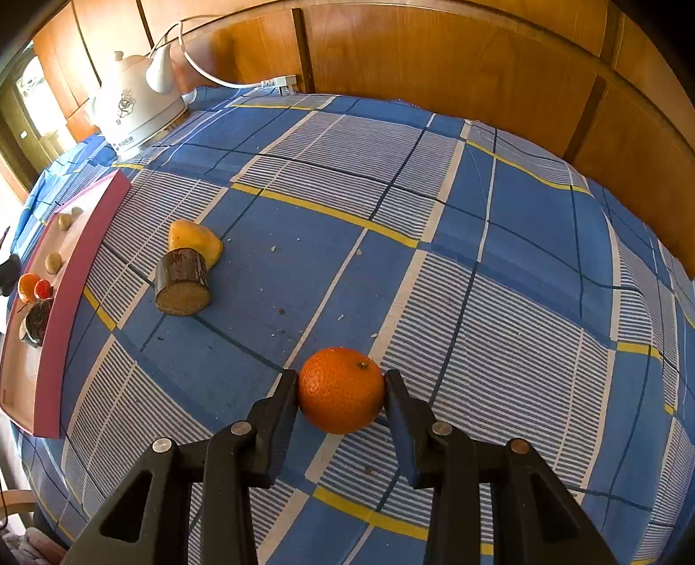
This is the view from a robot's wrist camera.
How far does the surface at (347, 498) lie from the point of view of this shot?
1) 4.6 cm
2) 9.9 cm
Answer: 2) 9.9 cm
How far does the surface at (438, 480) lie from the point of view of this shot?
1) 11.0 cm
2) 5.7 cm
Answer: 2) 5.7 cm
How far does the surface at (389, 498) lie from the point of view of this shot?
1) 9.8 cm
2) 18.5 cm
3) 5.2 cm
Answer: 1) 9.8 cm
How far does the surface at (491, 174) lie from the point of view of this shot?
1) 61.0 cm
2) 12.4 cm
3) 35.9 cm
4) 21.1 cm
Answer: 4) 21.1 cm
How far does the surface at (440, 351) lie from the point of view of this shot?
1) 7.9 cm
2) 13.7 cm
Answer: 2) 13.7 cm
